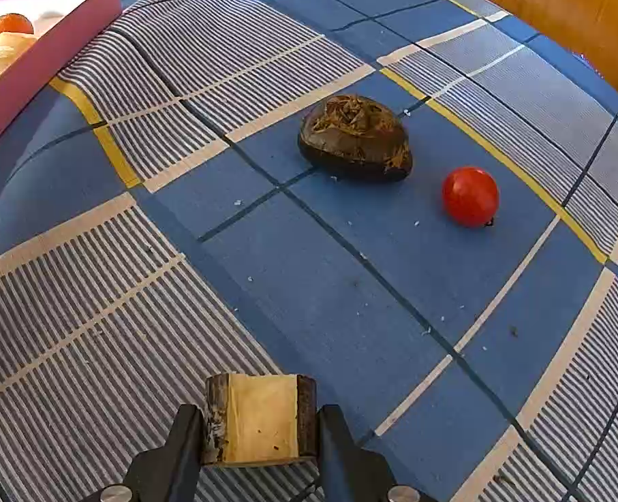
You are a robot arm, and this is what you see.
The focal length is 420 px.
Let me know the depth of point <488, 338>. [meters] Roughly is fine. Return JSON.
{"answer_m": 0.15}
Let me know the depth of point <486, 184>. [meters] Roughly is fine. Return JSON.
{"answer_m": 0.17}
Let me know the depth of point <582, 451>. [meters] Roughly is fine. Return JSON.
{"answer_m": 0.13}
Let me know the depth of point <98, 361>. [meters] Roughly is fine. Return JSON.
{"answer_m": 0.13}
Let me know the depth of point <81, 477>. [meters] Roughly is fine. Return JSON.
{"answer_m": 0.11}
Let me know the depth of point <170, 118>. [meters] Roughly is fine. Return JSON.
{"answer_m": 0.19}
